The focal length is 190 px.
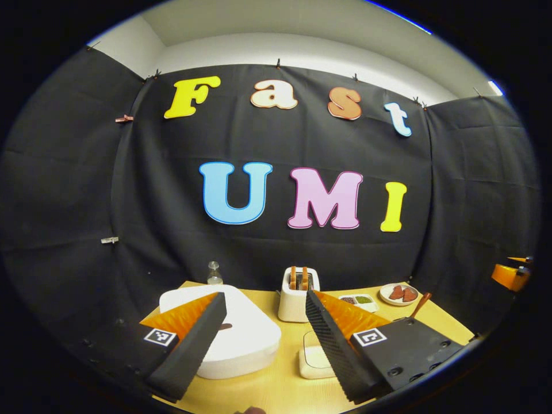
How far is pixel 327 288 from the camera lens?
2.659 feet

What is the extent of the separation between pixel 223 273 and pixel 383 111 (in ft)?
4.138

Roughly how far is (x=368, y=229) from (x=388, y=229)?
11.2 centimetres

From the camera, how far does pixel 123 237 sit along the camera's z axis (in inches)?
28.02

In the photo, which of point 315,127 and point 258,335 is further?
point 315,127

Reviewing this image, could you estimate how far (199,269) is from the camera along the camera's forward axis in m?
0.778

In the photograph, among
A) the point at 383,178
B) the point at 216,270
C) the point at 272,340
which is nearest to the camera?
the point at 272,340

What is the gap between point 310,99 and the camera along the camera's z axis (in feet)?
2.492

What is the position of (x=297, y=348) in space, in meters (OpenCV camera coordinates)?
(0.074, 0.473, 0.385)

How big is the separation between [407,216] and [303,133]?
0.685 metres

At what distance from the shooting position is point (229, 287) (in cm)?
49.0

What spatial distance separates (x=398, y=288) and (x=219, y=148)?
1.149 meters

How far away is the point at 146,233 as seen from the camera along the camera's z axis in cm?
76.5

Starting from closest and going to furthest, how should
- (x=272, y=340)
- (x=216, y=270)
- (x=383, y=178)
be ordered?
(x=272, y=340), (x=216, y=270), (x=383, y=178)

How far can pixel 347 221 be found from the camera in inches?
31.78

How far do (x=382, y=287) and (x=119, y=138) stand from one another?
1.631 m

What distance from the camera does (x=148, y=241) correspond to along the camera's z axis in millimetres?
762

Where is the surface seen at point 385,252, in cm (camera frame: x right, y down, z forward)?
(56.7, 25.6, 79.9)

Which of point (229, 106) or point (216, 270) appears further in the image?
point (229, 106)

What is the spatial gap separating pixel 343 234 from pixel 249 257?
450 millimetres

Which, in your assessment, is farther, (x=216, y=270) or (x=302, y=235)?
(x=302, y=235)

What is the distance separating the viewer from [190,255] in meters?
0.773

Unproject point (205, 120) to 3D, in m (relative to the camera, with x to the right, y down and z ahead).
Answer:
(-0.340, -0.492, 0.771)
